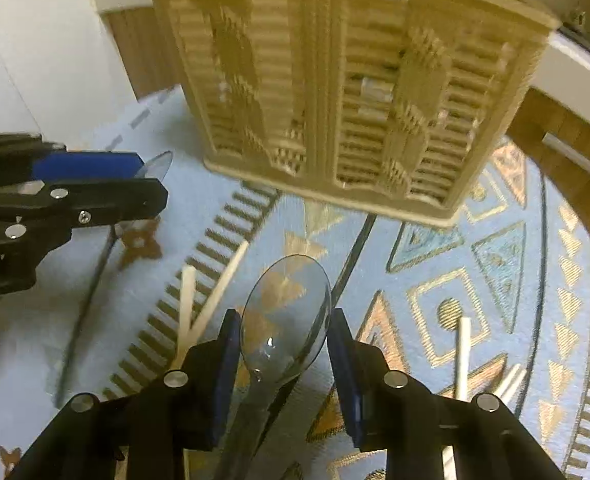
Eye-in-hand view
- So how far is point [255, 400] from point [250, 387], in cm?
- Around 0.7 cm
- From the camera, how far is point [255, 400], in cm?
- Around 14.2 cm
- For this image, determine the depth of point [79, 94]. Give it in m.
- Around 0.385 m
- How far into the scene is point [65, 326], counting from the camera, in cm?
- Around 16.1 cm
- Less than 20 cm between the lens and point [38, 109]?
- No
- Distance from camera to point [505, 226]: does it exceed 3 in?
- Yes
